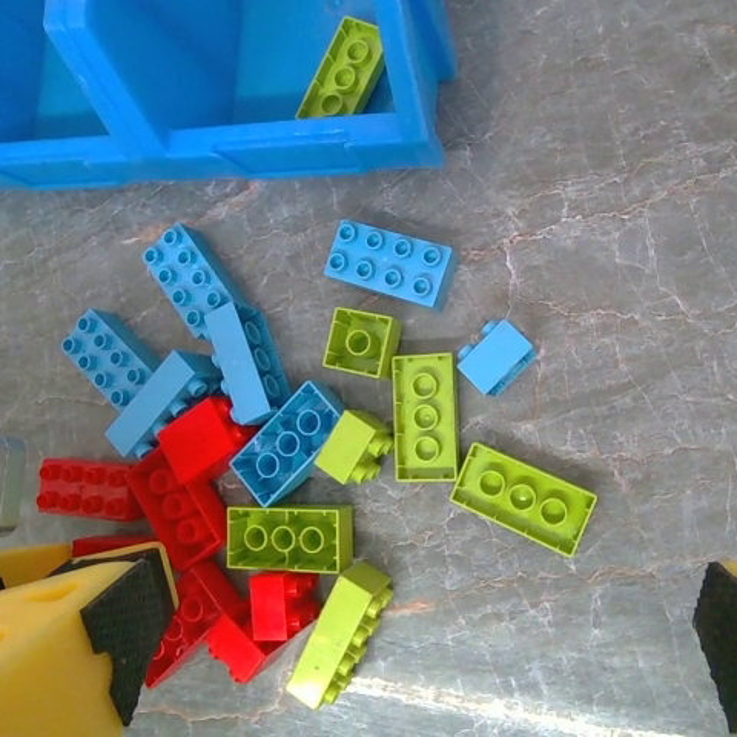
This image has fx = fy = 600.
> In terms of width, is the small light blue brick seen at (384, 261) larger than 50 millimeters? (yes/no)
no
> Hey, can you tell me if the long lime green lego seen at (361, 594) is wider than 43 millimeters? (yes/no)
no
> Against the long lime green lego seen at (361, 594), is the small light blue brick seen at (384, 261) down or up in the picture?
up
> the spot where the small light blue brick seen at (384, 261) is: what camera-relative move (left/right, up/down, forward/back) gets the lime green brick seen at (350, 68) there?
20 millimeters to the right, 109 millimeters down, 17 millimeters back
